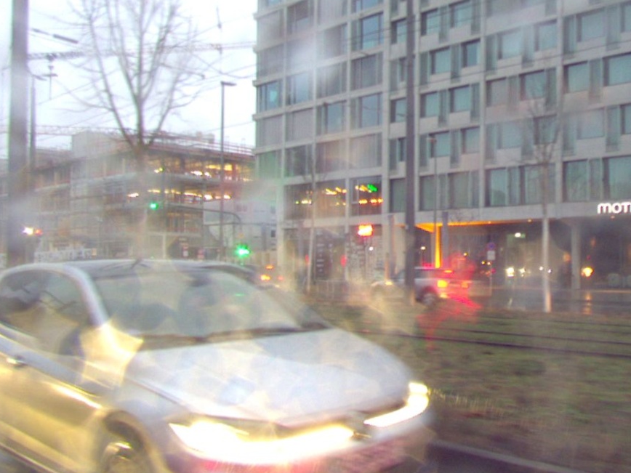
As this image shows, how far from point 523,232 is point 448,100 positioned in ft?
33.3

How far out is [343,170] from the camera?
193ft

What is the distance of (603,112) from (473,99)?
9.72m

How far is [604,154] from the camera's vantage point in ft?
128

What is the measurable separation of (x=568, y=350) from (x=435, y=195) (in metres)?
39.0

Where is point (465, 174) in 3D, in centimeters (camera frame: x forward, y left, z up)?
(4659, -989, 399)

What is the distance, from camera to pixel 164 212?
34.4 metres

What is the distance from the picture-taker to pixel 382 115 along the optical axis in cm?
5269

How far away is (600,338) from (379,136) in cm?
4532

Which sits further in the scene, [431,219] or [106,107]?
[431,219]

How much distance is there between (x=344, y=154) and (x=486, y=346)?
4894cm

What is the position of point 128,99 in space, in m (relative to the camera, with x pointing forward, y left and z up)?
(11.72, 2.78, 2.03)

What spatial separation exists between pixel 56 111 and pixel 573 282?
121ft

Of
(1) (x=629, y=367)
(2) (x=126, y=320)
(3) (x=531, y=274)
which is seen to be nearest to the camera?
(2) (x=126, y=320)

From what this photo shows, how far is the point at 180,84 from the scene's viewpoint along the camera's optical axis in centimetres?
1174

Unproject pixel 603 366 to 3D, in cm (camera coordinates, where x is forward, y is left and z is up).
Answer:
(852, -356, -157)

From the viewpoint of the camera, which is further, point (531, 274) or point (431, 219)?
point (531, 274)

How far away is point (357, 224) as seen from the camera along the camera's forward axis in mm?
57445

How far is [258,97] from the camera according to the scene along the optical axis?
68.7 meters

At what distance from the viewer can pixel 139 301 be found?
668cm

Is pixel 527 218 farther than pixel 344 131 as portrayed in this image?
No

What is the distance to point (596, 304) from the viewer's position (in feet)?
108

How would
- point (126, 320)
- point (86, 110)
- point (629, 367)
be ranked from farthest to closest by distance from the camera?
point (86, 110), point (629, 367), point (126, 320)
